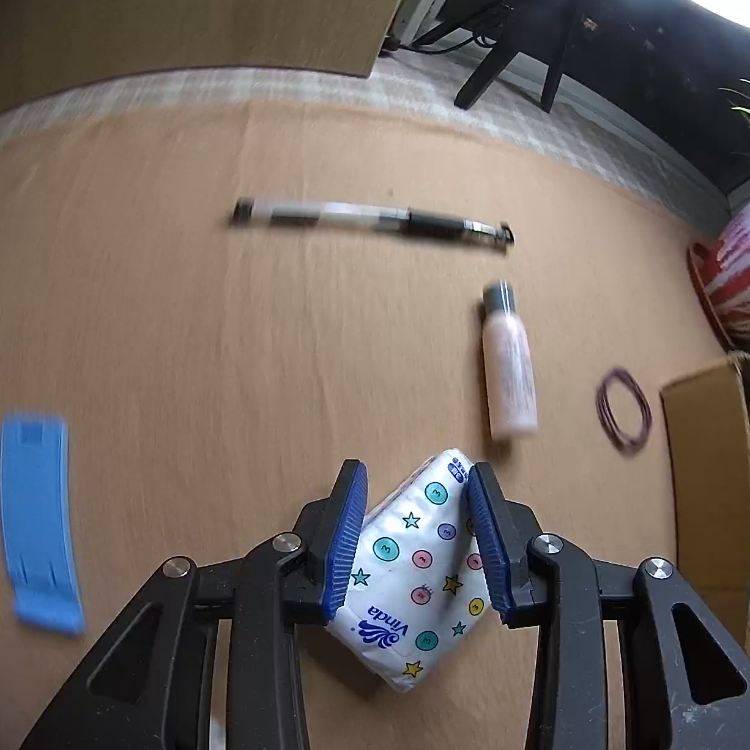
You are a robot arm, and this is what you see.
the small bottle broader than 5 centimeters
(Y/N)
N
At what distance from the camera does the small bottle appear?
15.3 centimeters
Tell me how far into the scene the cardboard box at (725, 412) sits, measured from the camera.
17.6 centimeters
